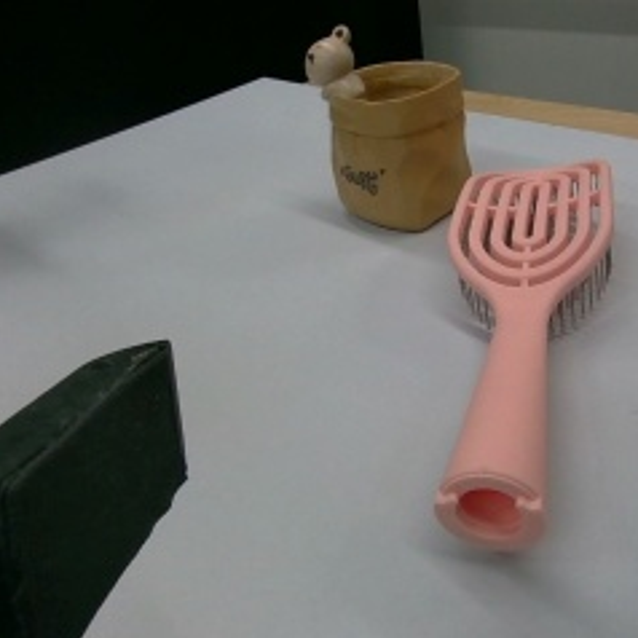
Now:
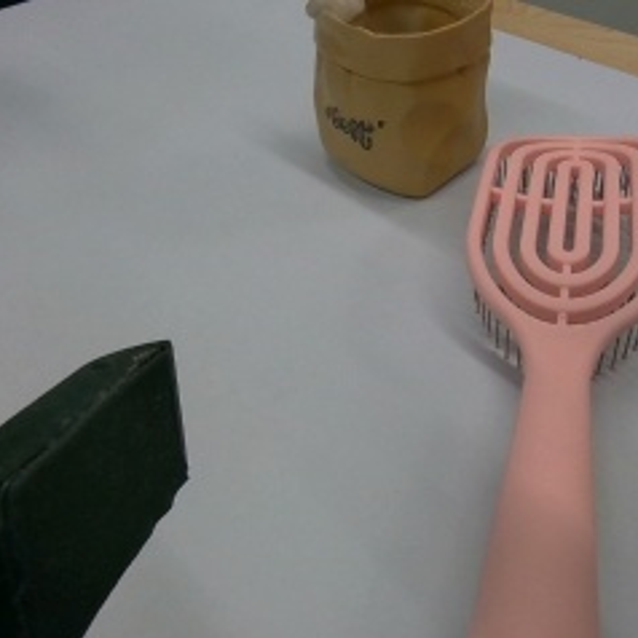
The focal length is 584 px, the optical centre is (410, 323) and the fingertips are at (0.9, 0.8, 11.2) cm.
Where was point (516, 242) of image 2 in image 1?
[487, 237]
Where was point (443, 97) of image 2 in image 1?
[429, 146]
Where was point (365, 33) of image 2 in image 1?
[364, 103]
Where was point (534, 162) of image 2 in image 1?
[504, 185]
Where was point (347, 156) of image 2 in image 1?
[359, 204]
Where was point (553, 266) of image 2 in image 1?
[517, 249]
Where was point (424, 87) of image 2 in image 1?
[413, 138]
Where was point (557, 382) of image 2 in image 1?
[519, 326]
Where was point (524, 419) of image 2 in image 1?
[491, 357]
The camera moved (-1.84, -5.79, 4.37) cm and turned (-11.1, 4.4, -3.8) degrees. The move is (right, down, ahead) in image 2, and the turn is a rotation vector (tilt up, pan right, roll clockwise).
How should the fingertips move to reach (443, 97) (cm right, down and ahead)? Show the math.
Match in image 1: (429, 146)
Lens distortion: small
With the camera's turn undone = (429, 146) rotated by (11.1, -4.4, 3.8) degrees = (400, 13)
Shift in y = 13 - 97 = -84 px
Pixels from centre = 13 - 323 = -310 px
Depth = (focal length * move down - pixels from centre * move ahead) / shift = (584 * (-5.79) - (-310) * 4.37) / (-84) = (-3381.36 - (-1354.7)) / (-84) = -2026.66 / (-84) = 24.1 cm
Right of the camera = (x - centre x) * depth / focal length = (443 - 410) * 24.1 / 584 = 1.4 cm
Down from the camera = (y - centre y) * depth / focal length = (97 - 323) * 24.1 / 584 = -9.3 cm
Offset = (right, down, depth) - fingertips = (1.4, -9.3, 24.1) - (0.9, 0.8, 11.2) = (0.5, -10.1, 12.9) cm
If I closed now, would that point be between the fingertips? no
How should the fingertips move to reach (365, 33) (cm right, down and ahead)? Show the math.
Match in image 1: (364, 103)
Lens distortion: small
With the camera's turn undone = (364, 103) rotated by (11.1, -4.4, 3.8) degrees = (332, -46)
Shift in y = -46 - 33 = -79 px
Pixels from centre = -46 - 323 = -369 px
Depth = (focal length * move down - pixels from centre * move ahead) / shift = (584 * (-5.79) - (-369) * 4.37) / (-79) = (-3381.36 - (-1612.53)) / (-79) = -1768.83 / (-79) = 22.4 cm
Right of the camera = (x - centre x) * depth / focal length = (365 - 410) * 22.4 / 584 = -1.7 cm
Down from the camera = (y - centre y) * depth / focal length = (33 - 323) * 22.4 / 584 = -11.1 cm
Offset = (right, down, depth) - fingertips = (-1.7, -11.1, 22.4) - (0.9, 0.8, 11.2) = (-2.6, -11.9, 11.2) cm
If I closed now, would that point be between the fingertips? no
